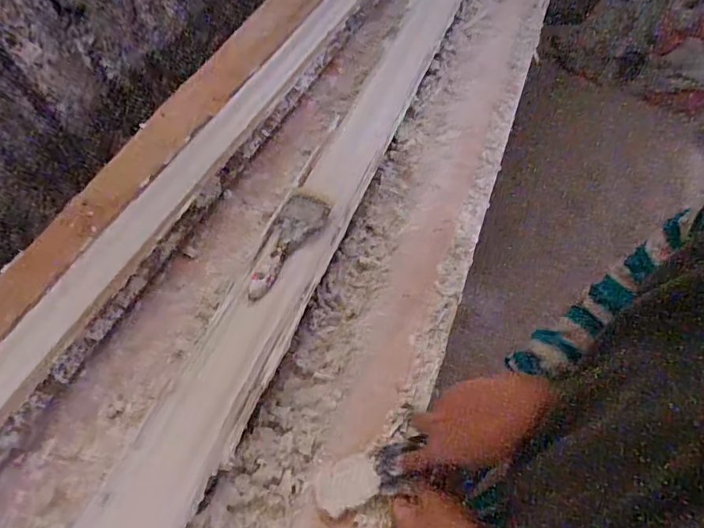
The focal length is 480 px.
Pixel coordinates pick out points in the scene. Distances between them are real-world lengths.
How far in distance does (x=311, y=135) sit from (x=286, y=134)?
0.153ft

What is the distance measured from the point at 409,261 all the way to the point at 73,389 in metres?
0.441

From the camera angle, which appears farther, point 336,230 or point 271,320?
point 336,230

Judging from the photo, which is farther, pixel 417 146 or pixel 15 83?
pixel 15 83

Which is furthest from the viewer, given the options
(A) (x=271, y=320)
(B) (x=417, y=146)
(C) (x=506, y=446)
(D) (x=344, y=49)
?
(D) (x=344, y=49)

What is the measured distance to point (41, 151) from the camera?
1.218 meters

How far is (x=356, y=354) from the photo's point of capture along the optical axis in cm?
60.3

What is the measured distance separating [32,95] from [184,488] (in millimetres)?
1047

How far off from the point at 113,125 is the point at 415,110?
864 mm

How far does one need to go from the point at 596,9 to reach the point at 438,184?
1.924ft

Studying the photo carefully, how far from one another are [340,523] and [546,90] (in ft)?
2.648

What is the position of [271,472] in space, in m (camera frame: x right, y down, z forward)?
(-0.085, 0.222, 0.526)

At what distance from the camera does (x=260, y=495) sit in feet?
1.675

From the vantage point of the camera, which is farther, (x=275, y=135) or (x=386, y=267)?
(x=275, y=135)

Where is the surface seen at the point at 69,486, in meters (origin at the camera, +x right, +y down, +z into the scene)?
(-0.287, 0.227, 0.521)

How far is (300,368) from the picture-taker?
591 mm

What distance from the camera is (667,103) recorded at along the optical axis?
2.376 ft

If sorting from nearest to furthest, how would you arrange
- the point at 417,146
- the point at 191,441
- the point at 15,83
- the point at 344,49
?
the point at 191,441, the point at 417,146, the point at 344,49, the point at 15,83

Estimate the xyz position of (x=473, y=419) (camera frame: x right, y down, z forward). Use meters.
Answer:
(0.110, 0.140, 0.426)

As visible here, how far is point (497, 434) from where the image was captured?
40.9cm

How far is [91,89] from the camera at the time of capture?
121.6 centimetres

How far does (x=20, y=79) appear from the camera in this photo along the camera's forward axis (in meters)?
1.109

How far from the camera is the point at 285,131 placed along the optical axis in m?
0.812
